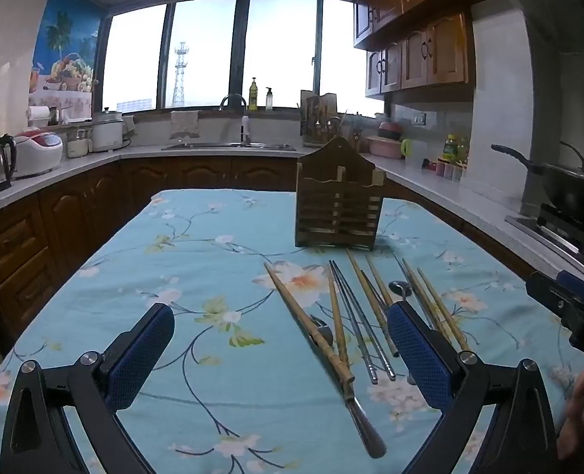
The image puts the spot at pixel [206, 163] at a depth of 1.34 meters.
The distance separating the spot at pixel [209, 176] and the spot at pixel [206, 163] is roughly 0.08 meters.
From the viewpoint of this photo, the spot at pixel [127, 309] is 0.24 meters away.
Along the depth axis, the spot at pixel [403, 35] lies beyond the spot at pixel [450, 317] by 0.84 meters.
